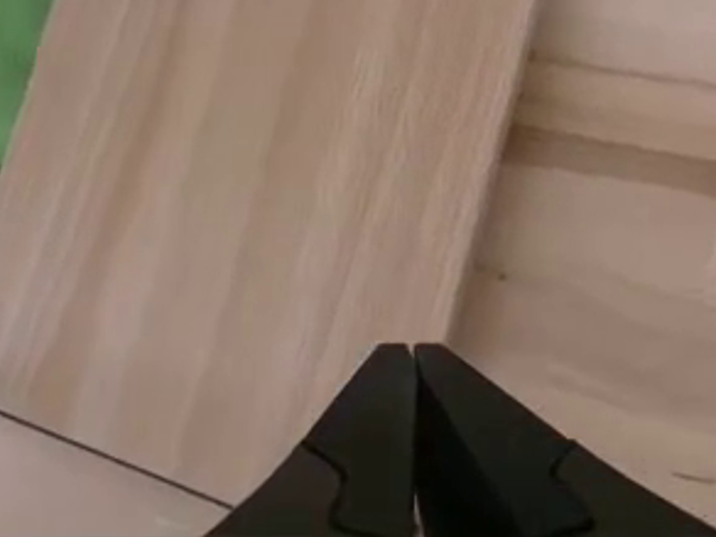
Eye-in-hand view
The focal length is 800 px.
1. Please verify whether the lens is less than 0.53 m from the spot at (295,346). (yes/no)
yes
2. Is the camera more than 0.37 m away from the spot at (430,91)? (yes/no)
no
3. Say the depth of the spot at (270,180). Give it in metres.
0.280 m
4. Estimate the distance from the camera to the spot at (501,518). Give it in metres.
0.067 m
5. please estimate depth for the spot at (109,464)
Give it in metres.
0.336 m
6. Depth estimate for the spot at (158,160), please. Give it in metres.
0.295 m
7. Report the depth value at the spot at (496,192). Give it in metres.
0.301 m
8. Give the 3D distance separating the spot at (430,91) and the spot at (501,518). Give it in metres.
0.215 m
